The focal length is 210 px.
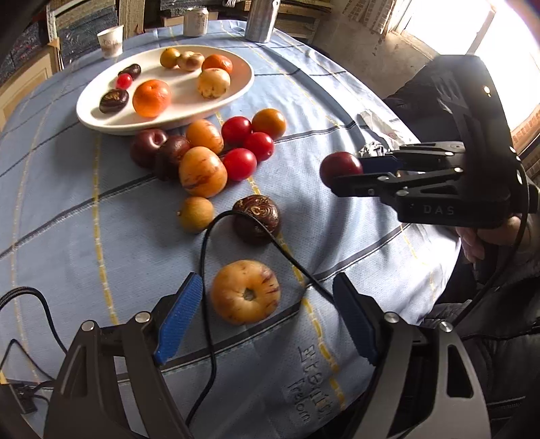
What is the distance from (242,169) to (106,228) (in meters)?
0.138

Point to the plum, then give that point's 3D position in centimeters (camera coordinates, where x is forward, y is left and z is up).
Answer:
(340,168), at (16.4, -6.2, 4.6)

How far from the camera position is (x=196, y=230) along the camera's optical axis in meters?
0.155

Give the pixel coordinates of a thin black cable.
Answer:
(203,270)

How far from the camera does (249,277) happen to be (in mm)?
130

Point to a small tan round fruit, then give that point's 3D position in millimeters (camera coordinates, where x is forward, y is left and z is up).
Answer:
(196, 214), at (150, 53, 6)

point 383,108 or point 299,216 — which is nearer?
point 299,216

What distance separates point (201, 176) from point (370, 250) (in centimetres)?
17.2

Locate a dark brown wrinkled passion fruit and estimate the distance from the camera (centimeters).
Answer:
(265,209), 16.2 centimeters

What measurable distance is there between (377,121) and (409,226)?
201 millimetres

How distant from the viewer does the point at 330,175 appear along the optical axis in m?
0.170

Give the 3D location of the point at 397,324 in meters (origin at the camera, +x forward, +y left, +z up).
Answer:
(0.065, -0.054, -0.042)

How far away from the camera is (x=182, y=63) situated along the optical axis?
0.232m

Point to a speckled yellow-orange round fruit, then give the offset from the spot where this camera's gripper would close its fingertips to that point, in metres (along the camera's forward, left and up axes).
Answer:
[245, 291], offset (-0.002, 0.013, -0.009)

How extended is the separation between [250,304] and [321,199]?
0.130 meters

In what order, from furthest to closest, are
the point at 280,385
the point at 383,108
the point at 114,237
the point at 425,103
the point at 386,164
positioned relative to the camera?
the point at 425,103 → the point at 383,108 → the point at 386,164 → the point at 114,237 → the point at 280,385

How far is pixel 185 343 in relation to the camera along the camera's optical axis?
127mm

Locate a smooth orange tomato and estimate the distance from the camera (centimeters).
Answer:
[269, 123], 19.8 centimeters

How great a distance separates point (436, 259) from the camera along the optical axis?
0.669ft

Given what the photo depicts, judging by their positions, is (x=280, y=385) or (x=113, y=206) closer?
(x=280, y=385)

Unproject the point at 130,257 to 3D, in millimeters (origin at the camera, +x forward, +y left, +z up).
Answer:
(144, 113, -29)

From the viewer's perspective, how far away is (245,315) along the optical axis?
12.2cm

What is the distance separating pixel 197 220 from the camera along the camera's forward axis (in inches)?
5.92
